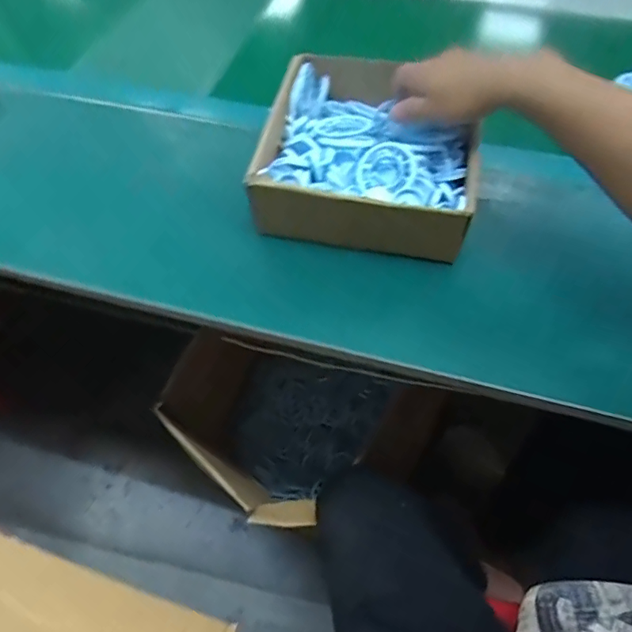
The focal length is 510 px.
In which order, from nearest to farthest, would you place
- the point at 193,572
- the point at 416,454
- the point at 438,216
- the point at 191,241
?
the point at 438,216 < the point at 191,241 < the point at 416,454 < the point at 193,572

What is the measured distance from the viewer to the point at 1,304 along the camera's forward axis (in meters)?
0.982

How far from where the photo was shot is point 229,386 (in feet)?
3.460

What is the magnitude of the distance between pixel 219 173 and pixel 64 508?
0.884 meters

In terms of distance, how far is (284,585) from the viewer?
40.74 inches

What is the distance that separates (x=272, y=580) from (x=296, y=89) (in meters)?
0.929

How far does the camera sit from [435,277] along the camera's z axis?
0.502 m

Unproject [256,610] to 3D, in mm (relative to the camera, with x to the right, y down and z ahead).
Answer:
(-116, 578, 998)

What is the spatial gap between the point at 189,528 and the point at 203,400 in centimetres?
28.5

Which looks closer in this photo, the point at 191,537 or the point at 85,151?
the point at 85,151

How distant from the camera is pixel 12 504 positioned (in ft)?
3.563

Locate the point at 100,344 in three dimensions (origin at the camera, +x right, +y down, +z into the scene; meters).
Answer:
(-0.435, 0.058, 1.026)

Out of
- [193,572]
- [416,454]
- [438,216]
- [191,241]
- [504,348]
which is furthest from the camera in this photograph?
[193,572]

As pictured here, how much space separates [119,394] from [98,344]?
119 millimetres

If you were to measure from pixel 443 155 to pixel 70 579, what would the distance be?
1.684 ft

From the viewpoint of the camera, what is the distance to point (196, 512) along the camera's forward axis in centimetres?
109.6

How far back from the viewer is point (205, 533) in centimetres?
107.5

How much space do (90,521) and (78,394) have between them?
0.281m

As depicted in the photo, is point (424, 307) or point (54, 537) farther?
point (54, 537)

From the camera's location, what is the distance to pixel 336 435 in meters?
1.049

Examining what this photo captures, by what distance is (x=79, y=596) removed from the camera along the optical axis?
41.2 centimetres

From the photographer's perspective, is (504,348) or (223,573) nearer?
(504,348)

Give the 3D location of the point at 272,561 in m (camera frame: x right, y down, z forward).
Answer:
(-0.091, 0.505, 1.048)
